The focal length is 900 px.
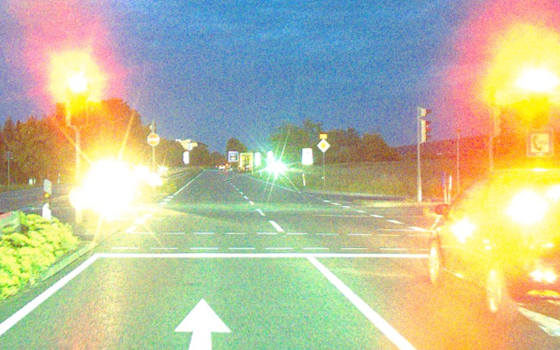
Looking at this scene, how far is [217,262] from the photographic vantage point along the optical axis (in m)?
13.9

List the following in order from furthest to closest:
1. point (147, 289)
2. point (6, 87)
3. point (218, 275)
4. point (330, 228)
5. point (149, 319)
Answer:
point (6, 87) → point (330, 228) → point (218, 275) → point (147, 289) → point (149, 319)

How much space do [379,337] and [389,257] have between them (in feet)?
23.1

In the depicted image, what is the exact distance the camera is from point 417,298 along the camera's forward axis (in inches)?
414

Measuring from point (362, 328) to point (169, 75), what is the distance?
1486 inches

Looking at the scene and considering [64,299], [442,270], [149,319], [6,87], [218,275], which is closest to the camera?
[149,319]

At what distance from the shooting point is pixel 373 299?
406 inches

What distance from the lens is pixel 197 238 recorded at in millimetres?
18190

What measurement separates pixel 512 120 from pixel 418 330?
13789 mm

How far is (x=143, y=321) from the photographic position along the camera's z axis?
8.49 metres

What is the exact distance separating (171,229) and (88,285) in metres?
10.1

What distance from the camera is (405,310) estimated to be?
9.49 metres

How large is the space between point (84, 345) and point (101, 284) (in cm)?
381

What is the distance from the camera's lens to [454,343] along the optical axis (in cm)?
781

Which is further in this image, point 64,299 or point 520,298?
point 64,299

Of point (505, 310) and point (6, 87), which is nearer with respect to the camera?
point (505, 310)

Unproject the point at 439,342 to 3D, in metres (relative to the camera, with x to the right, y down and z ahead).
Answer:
(1.37, 1.37, 7.79)

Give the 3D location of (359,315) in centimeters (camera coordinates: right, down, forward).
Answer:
(81, 137, 923)

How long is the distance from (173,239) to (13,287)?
329 inches

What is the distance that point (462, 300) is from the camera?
1027 cm

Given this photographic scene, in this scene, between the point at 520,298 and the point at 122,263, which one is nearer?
the point at 520,298

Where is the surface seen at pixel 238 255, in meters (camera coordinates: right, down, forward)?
(-0.69, 1.29, 15.04)

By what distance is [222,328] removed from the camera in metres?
8.34
